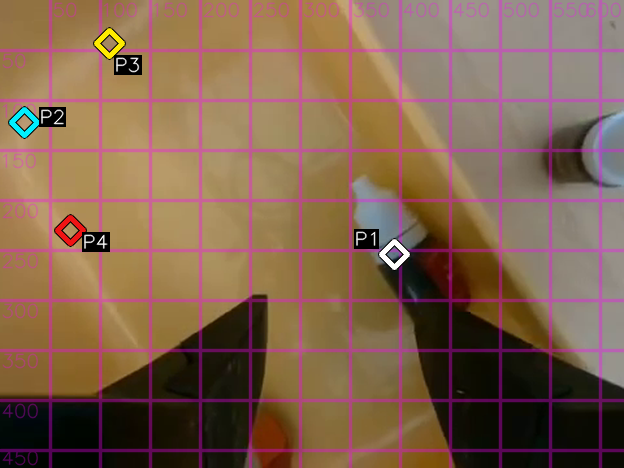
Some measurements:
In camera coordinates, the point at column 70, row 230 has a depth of 154 mm.
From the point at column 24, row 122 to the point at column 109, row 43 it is 45 mm.
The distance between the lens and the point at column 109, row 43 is 145 mm.
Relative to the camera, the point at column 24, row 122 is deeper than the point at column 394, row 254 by 32 mm.
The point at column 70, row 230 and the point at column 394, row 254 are 118 mm apart.
